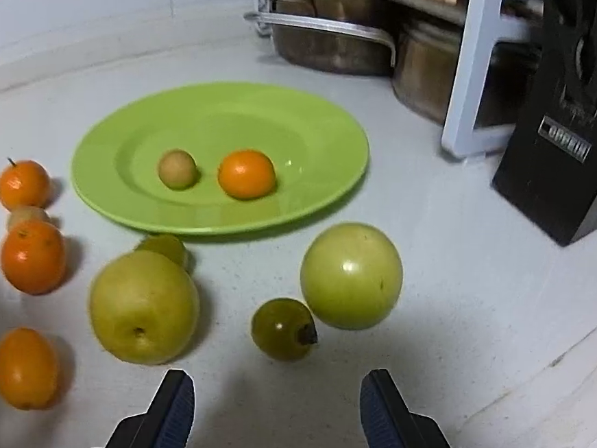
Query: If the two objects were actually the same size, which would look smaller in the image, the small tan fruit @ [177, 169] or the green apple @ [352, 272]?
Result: the small tan fruit
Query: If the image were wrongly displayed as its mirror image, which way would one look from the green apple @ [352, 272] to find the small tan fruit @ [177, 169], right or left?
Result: right
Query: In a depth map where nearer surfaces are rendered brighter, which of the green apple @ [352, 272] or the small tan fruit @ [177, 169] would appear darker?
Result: the small tan fruit
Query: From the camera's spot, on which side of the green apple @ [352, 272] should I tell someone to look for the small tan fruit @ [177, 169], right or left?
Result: left
